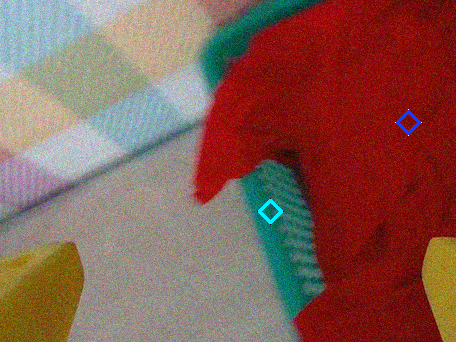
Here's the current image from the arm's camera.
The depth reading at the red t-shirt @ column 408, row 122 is 305 mm.
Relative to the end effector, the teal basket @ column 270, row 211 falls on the right.
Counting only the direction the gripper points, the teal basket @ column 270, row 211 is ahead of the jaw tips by 143 mm.
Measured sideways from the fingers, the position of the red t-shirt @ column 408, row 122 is 126 mm to the right.
